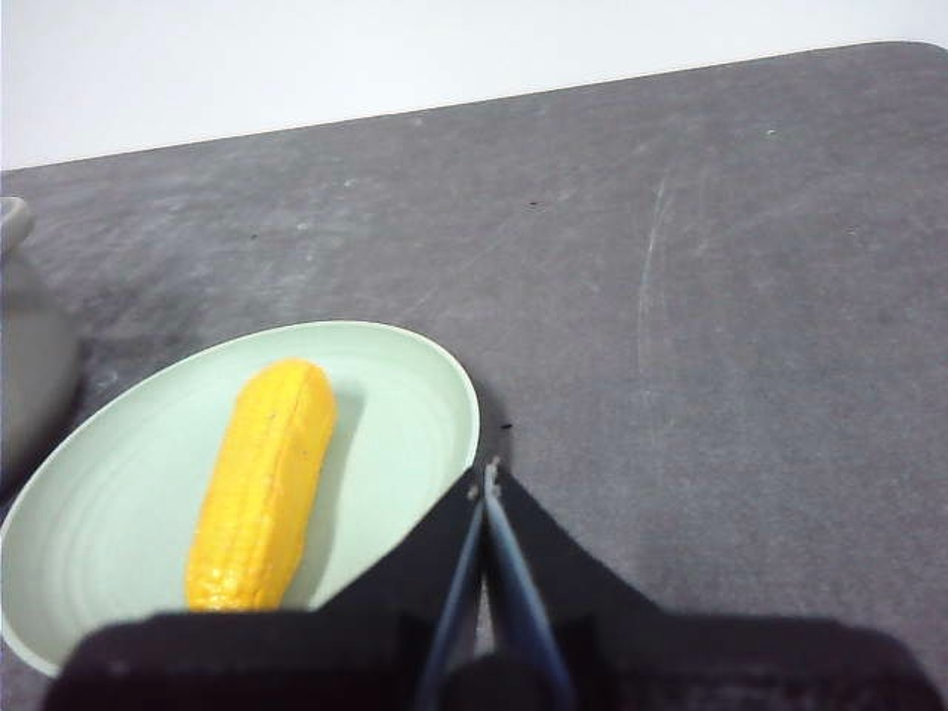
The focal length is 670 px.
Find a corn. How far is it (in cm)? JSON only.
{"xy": [245, 556], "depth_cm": 22.9}
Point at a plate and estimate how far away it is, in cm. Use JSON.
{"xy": [97, 532], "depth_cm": 29.1}
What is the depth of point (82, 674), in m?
0.05
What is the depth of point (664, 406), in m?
0.30
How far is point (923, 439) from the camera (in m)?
0.27
